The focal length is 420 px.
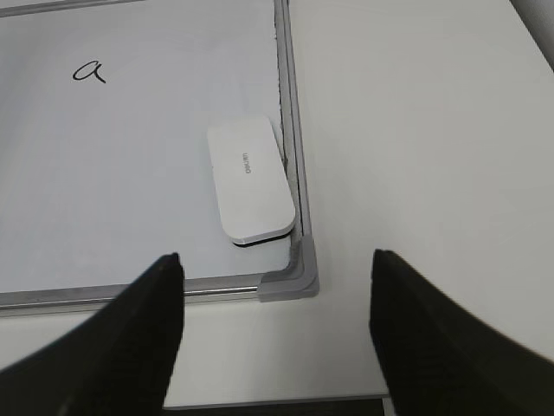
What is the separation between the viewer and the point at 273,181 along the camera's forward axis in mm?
378

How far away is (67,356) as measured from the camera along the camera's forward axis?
71mm

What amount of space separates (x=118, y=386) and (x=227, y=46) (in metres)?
0.498

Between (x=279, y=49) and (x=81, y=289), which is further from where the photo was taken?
(x=279, y=49)

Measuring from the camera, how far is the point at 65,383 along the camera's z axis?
63 mm

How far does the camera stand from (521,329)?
1.002 ft

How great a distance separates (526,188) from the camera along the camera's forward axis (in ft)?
1.222

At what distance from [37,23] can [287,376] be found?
572 mm

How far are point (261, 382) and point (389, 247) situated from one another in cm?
14.6

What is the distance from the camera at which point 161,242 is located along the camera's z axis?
0.369m

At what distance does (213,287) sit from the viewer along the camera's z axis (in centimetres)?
33.2

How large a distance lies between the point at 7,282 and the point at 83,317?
0.078 meters

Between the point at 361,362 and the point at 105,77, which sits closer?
the point at 361,362

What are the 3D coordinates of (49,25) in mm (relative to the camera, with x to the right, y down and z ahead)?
(-313, -227, 584)

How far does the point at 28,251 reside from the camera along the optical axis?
37.6 cm

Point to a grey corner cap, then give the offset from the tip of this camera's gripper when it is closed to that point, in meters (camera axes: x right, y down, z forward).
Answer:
(294, 279), offset (0.013, 0.042, 0.208)

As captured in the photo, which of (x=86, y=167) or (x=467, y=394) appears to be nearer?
(x=467, y=394)

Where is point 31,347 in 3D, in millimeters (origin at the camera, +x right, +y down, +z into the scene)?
(-191, 120, 331)

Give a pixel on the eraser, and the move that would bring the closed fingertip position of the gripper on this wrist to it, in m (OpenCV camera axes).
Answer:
[249,181], offset (-0.025, -0.035, 0.261)
